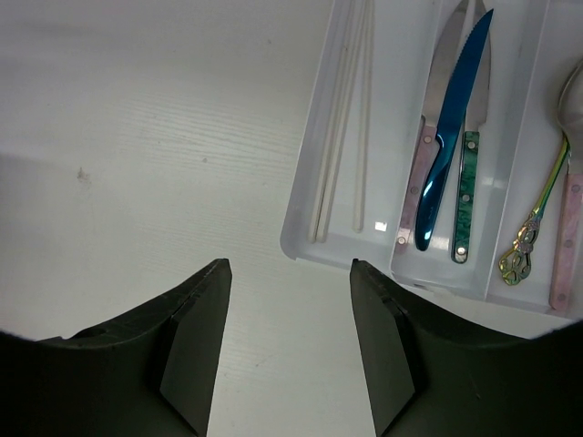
> Working rightmost-first in the camera view, which should be grasped before the other, the pink handle located at 569,238 or the teal-handled knife located at 465,196?
(a) the pink handle
(b) the teal-handled knife
a
> To slide the pink handle located at 569,238 away from the pink-handled knife located at 420,173, which way do I push it, right or left, from the camera's view?
(a) left
(b) right
b
> Compared with panning right, does panning the camera left carry less or more chance of the pink-handled knife located at 420,173 blocking the middle of the view?
(a) more
(b) less
b
